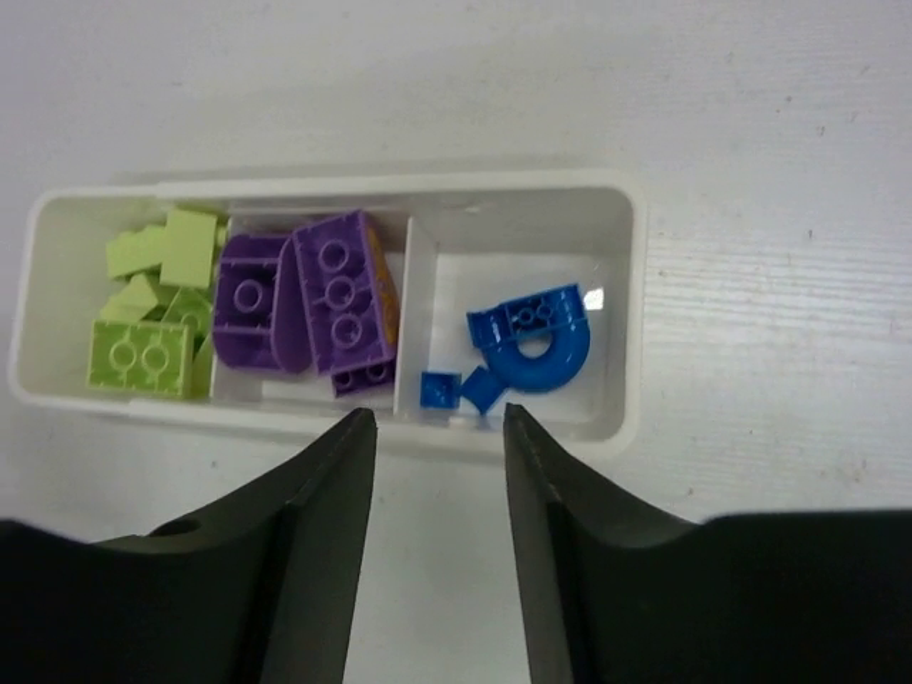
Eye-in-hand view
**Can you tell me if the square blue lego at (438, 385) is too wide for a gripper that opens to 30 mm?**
No.

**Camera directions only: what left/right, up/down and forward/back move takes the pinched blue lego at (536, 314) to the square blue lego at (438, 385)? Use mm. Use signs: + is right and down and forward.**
(-41, 30, 16)

